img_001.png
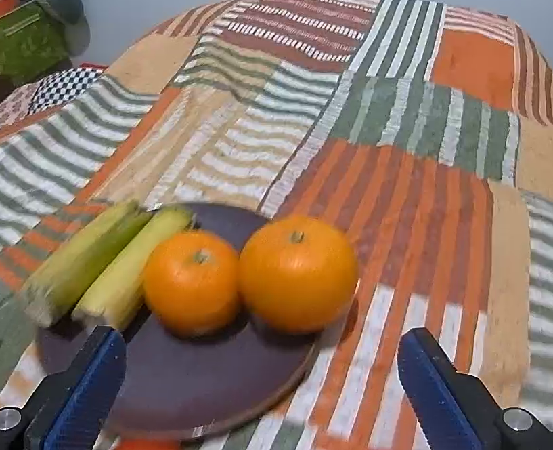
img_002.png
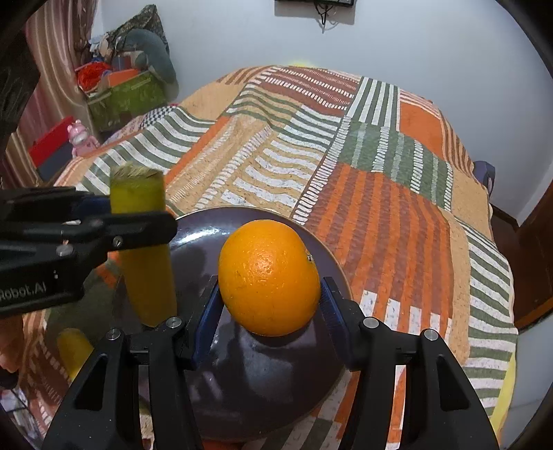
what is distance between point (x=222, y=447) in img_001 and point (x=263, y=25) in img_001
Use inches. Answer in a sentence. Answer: Measured in 3D, the distance from point (x=222, y=447) in img_001 to point (x=263, y=25) in img_001 is 20in.
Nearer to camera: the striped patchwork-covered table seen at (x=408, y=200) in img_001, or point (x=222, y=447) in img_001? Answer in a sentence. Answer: Between the striped patchwork-covered table seen at (x=408, y=200) in img_001 and point (x=222, y=447) in img_001, the one more in the foreground is point (x=222, y=447) in img_001.
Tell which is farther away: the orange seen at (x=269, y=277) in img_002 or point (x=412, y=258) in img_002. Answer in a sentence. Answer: Depth comparison of the orange seen at (x=269, y=277) in img_002 and point (x=412, y=258) in img_002: the farther is point (x=412, y=258) in img_002.
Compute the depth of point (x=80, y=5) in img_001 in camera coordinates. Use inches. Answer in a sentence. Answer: Point (x=80, y=5) in img_001 appears at a camera distance of 52in.
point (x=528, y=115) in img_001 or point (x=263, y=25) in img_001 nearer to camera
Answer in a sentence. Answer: Of point (x=528, y=115) in img_001 and point (x=263, y=25) in img_001, the lower depth value goes to point (x=528, y=115) in img_001.
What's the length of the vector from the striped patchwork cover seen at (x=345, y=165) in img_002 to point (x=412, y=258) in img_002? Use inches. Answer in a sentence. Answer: From the striped patchwork cover seen at (x=345, y=165) in img_002 to point (x=412, y=258) in img_002 it is 6in.
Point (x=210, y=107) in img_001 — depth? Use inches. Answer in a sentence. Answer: The camera sees point (x=210, y=107) in img_001 at a depth of 17in.
